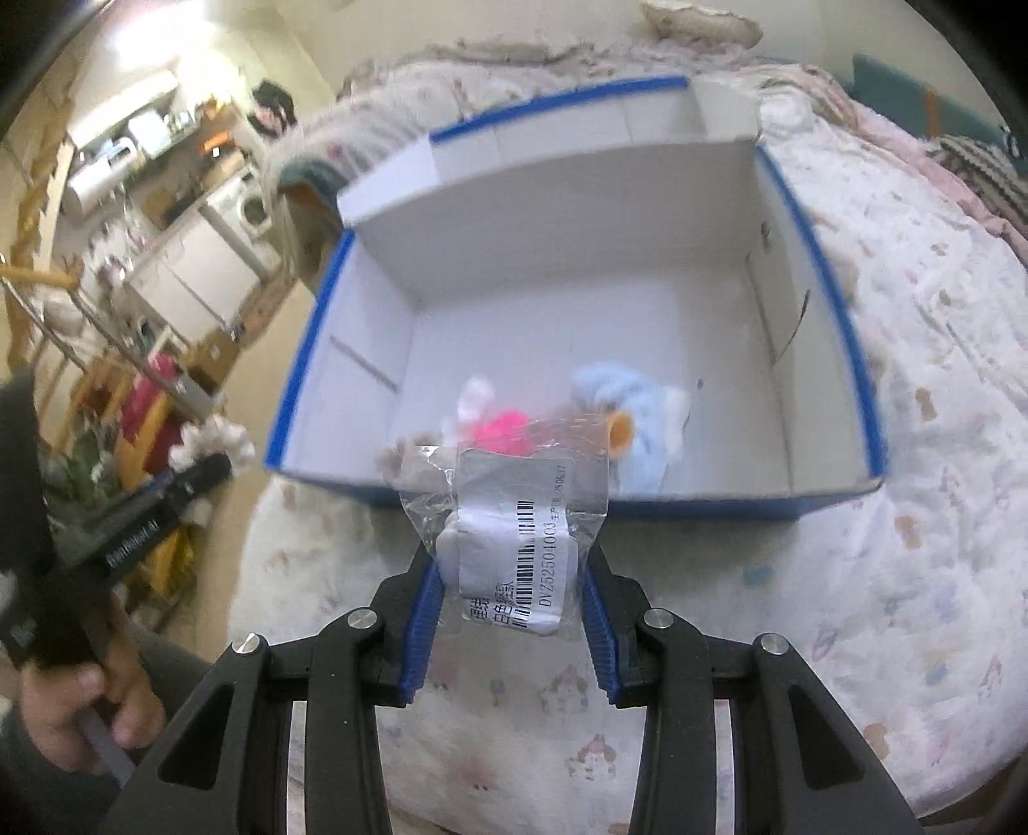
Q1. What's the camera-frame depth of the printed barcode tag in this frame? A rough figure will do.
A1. About 11cm

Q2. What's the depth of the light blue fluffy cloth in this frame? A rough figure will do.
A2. About 24cm

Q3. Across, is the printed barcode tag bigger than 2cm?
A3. Yes

